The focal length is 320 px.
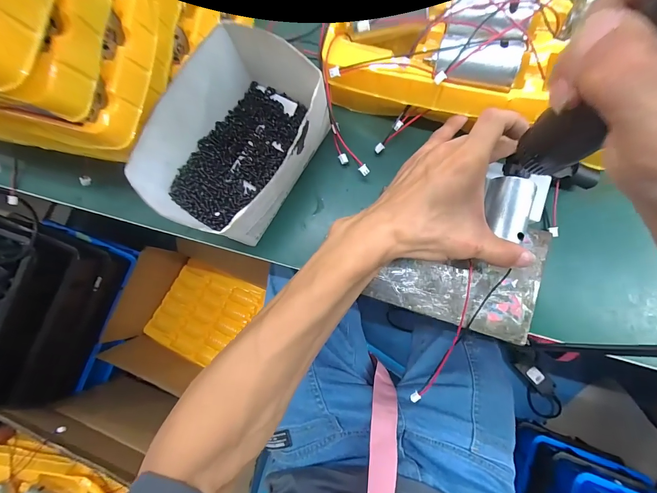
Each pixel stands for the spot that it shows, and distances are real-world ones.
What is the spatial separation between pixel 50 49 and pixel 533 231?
359mm

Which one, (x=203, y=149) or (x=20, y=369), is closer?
(x=203, y=149)

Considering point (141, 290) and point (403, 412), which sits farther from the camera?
point (141, 290)

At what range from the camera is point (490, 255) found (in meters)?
0.23

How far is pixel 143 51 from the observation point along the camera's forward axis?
8.63 inches

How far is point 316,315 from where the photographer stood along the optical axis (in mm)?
221

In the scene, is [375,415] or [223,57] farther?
[375,415]

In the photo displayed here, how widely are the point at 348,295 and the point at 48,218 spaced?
967 millimetres

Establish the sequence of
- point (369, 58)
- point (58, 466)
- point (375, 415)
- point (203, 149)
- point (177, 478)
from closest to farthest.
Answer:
point (177, 478) → point (369, 58) → point (203, 149) → point (375, 415) → point (58, 466)

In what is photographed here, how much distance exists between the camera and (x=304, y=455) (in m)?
0.40

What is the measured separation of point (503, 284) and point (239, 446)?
240mm

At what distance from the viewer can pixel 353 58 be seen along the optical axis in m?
0.26

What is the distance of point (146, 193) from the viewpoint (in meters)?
0.24

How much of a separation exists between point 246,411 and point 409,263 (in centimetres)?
17.1

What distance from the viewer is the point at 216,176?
0.30 meters

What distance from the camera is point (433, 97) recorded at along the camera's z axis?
25.8cm

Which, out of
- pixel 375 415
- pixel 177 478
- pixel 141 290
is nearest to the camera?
pixel 177 478

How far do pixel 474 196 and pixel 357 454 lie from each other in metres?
0.35

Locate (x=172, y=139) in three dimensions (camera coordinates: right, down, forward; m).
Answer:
(-0.132, -0.090, 0.270)

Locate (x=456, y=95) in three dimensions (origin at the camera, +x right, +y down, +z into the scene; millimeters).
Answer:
(99, -117, 248)

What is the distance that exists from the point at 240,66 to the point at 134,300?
72.1 cm

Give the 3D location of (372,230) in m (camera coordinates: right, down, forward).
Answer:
(0.030, -0.011, 0.222)

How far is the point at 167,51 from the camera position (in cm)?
25.7
